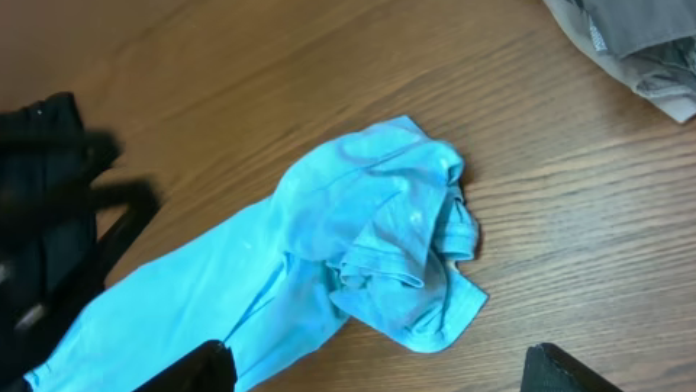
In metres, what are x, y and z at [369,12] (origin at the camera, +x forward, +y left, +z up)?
(0.503, -0.023, 0.197)

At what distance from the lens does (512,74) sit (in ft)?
1.328

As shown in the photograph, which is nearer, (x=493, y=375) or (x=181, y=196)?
(x=493, y=375)

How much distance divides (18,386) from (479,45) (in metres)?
0.725

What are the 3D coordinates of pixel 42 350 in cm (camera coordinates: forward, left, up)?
(18.6, 11.6, -5.9)

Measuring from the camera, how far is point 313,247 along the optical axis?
1.357ft

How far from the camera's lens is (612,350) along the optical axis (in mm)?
324

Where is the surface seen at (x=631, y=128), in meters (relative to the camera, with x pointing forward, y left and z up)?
(0.346, -0.218, 0.052)

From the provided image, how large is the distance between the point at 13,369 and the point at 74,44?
2.249ft

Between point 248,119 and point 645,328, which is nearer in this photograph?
point 645,328

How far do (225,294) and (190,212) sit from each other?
0.120 m

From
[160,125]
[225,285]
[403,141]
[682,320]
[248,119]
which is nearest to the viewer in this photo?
[682,320]

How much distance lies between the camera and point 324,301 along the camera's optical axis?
1.451ft

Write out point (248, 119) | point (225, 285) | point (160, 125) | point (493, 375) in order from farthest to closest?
point (160, 125) > point (248, 119) > point (225, 285) > point (493, 375)

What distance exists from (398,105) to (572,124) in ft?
0.535

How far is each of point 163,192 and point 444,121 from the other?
38.3 centimetres

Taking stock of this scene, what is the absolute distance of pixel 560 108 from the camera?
37.7 centimetres

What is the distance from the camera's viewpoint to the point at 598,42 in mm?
281

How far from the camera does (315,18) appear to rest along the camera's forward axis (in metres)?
0.543

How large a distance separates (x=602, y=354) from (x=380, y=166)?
0.218 m

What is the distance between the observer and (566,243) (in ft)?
1.164

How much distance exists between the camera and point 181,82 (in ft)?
2.125

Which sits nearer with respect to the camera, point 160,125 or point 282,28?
point 282,28
